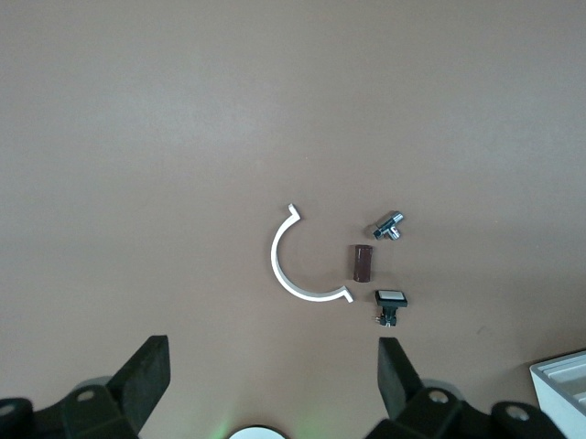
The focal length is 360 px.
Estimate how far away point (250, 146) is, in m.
0.604
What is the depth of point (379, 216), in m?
0.614
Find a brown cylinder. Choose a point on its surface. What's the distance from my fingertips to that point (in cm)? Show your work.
Where the fingertips would meet: pixel (273, 357), depth ≈ 16.4 cm
Brown cylinder: pixel (363, 251), depth ≈ 60.0 cm
Forward = object depth − fingertip depth = 60.0 − 16.4 = 43.6 cm
Right of the fingertips ≈ 12.4 cm
Down from the fingertips ≈ -1.4 cm
Straight-line distance = √(forward² + right² + down²) = √(43.6² + 12.4² + (-1.4)²) = 45.4 cm
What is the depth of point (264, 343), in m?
0.663
